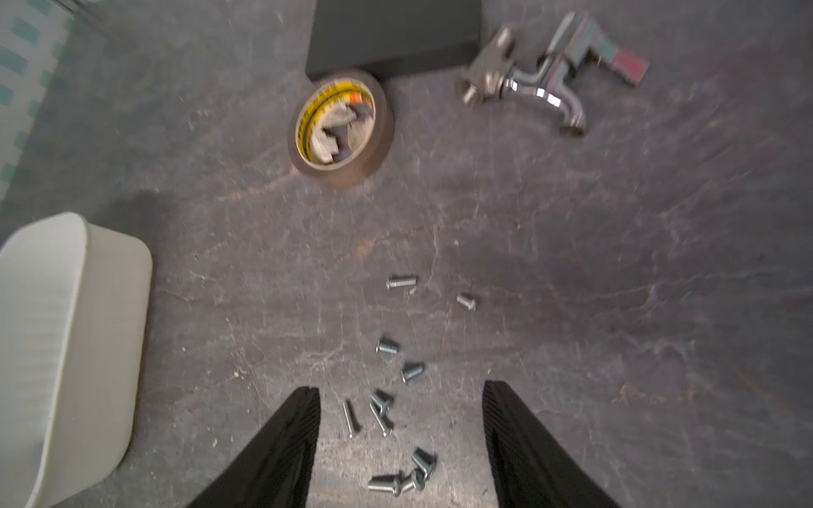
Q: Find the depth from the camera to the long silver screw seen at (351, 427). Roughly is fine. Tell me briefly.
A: About 21 cm.
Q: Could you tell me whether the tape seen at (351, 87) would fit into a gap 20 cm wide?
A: yes
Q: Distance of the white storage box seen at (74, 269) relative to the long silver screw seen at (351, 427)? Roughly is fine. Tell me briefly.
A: Close to 29 cm.
